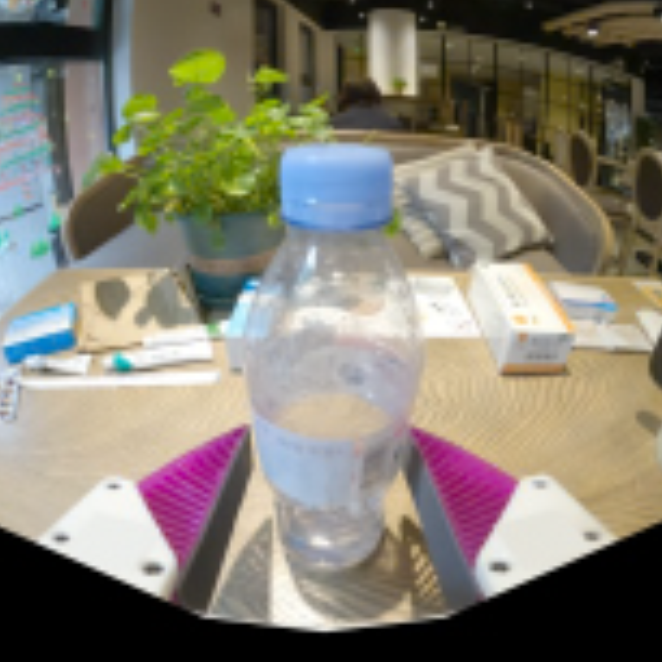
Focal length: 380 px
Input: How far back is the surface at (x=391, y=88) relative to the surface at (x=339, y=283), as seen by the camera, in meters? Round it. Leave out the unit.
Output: 4.06
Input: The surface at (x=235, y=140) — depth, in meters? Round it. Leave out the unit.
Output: 0.34
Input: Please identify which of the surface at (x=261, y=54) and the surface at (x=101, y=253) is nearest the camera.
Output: surface at (x=101, y=253)
